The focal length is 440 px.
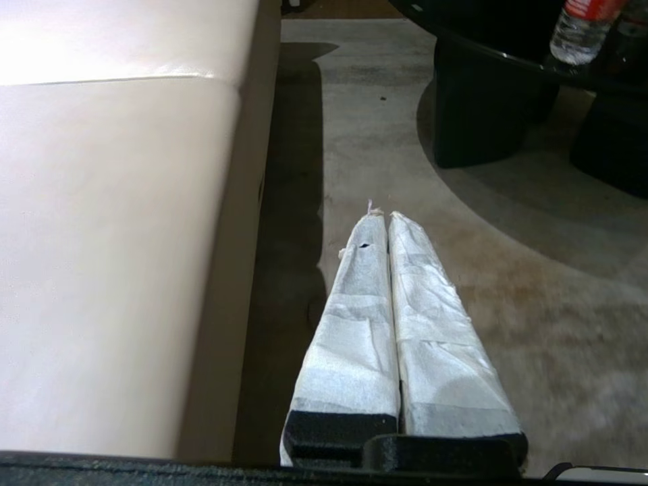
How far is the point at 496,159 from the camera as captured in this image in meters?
1.13

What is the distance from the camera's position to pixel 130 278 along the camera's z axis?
1.232ft

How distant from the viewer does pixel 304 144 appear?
1205 millimetres

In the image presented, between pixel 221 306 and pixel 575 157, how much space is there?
1043 millimetres

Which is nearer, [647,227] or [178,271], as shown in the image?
[178,271]

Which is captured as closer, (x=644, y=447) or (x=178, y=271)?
(x=178, y=271)

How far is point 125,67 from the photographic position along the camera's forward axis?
638 millimetres

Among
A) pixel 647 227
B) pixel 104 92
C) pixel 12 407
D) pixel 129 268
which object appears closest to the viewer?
pixel 12 407

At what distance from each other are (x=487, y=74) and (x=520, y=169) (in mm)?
323

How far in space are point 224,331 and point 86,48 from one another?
1.667 feet

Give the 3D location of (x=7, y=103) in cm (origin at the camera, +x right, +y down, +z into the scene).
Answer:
(-39.3, -17.4, 56.2)

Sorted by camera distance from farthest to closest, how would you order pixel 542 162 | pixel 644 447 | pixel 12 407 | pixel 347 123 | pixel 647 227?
pixel 347 123 → pixel 542 162 → pixel 647 227 → pixel 644 447 → pixel 12 407

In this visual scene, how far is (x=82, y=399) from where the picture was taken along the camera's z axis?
302 millimetres

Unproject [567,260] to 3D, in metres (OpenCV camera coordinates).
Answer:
(0.526, 0.037, 0.919)

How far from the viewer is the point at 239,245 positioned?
1.879 ft

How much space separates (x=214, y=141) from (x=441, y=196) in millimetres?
678

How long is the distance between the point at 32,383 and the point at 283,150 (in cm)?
95.1

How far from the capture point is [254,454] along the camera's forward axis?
686 mm

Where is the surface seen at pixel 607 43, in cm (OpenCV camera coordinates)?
(44.3, -31.3, 66.5)

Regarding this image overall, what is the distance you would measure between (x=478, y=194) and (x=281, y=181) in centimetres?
48.8

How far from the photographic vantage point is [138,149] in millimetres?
497

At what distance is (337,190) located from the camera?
1.08 meters

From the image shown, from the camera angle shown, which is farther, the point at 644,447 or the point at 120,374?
the point at 644,447
